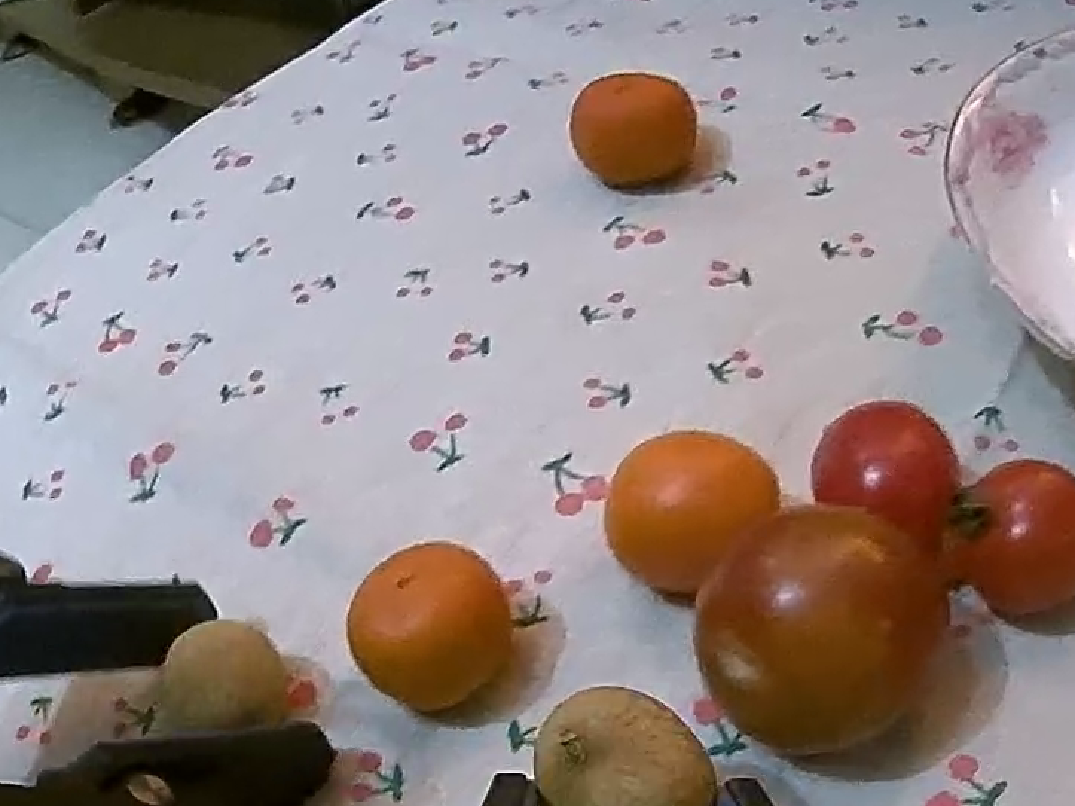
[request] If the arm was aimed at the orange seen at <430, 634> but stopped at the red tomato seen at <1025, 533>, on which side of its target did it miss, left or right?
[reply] right
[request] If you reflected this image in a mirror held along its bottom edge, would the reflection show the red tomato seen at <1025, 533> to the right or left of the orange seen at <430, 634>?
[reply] right
